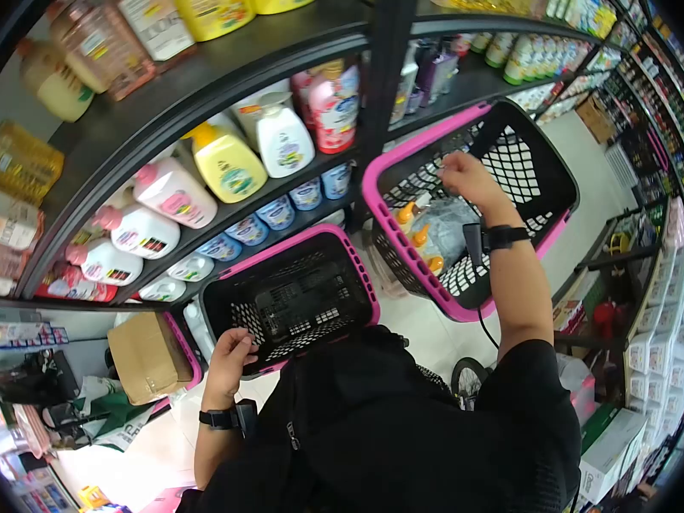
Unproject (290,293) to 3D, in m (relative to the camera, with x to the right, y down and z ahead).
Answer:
(-0.246, 0.178, 1.237)

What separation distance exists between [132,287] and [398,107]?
81.5 cm

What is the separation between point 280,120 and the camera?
1.328ft

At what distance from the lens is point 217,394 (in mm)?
351

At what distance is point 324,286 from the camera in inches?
50.19

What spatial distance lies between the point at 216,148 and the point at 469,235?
0.44 metres

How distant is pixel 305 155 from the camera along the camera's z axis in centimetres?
53.5

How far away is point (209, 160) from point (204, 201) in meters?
0.14

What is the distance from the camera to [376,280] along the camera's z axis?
129.3 cm

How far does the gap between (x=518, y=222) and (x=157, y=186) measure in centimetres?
57.7

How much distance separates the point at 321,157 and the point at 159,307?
2.611 ft

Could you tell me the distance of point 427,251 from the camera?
88.5cm

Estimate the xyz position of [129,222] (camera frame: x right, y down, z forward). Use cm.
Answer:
(-40.7, -6.4, 38.0)

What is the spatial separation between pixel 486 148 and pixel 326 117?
1.820ft

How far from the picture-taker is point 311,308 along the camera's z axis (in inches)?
49.84

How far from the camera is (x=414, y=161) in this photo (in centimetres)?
59.5

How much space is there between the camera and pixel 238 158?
432 millimetres

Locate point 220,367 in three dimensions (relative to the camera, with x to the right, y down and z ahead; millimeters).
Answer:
(-199, 183, 373)
